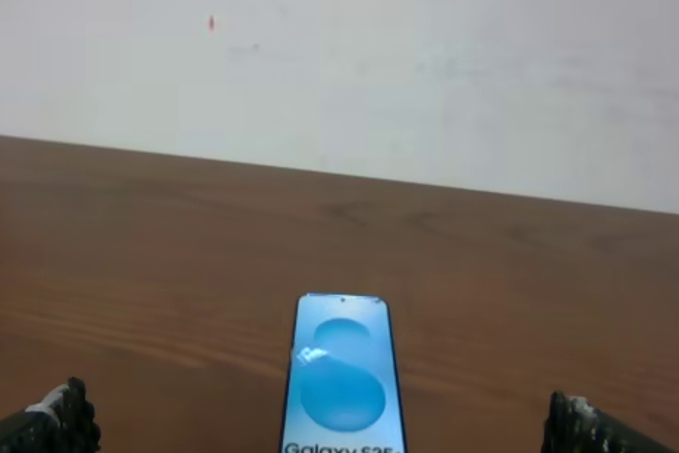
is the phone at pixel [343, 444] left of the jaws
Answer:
no
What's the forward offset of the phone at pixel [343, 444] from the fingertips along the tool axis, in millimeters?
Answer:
About 133 mm, forward only.
